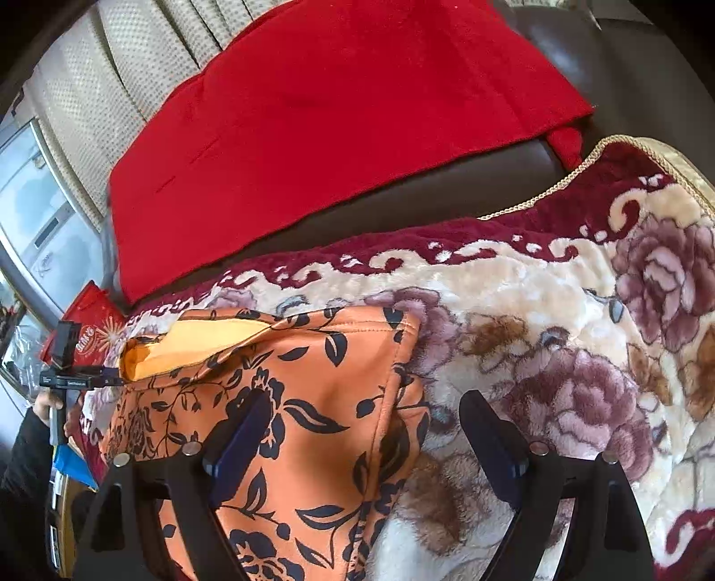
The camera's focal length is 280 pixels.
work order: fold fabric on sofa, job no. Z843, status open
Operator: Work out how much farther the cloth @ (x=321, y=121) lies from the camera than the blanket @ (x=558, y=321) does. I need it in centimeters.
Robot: about 14.6cm
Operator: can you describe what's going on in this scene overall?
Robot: a folded piece of fabric lies on a plush blanket spread over a dark sofa, with a big red cloth draped over the backrest. at the left, a hand holds a black gripper device near the fabric, and another gripper's jaws show at the bottom. there's also a red package and a pale curtain in the background.
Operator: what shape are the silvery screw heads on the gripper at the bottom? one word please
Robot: round
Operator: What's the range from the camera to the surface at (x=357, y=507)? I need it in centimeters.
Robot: about 12.4cm
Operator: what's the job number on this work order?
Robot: the job number is Z843.
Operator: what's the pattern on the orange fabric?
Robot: dark flowers and leafy vines
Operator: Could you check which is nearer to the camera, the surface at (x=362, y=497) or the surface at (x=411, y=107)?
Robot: the surface at (x=362, y=497)
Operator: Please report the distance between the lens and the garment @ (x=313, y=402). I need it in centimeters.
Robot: about 17.3cm
